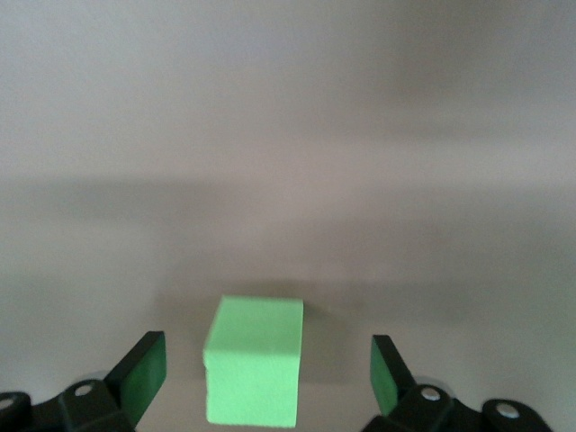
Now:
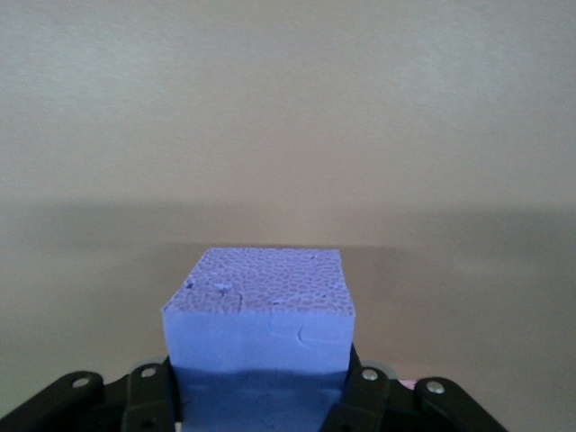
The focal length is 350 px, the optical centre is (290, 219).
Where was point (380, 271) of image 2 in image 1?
[239, 99]
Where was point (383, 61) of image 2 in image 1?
out of view
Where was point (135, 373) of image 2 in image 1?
on the gripper
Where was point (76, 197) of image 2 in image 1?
out of view
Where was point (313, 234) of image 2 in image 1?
[172, 60]
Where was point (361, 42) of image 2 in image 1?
out of view
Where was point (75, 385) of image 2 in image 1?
on the gripper
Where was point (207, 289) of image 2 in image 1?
moved
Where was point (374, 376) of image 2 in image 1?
on the gripper
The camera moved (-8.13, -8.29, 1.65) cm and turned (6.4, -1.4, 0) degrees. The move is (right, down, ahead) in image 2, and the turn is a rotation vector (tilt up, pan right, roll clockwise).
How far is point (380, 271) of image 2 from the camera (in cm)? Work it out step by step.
Same point in image 1: (239, 99)
Lens distortion: small
Corrected for the turn = (239, 99) rotated by (-6.4, 1.4, 0) degrees = (249, 142)
Shift in x = 249 - 380 = -131 px
Pixels from centre = 249 - 290 = -41 px
Depth = (focal length * move right - pixels from centre * move ahead) / shift = (350 * (-8.13) - (-41) * 1.65) / (-131) = (-2845.5 - (-67.65)) / (-131) = -2777.85 / (-131) = 21.2 cm
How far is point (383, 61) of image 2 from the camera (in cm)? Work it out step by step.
Same point in image 1: out of view, so can't triangulate
Depth by eye: about 18.8 cm
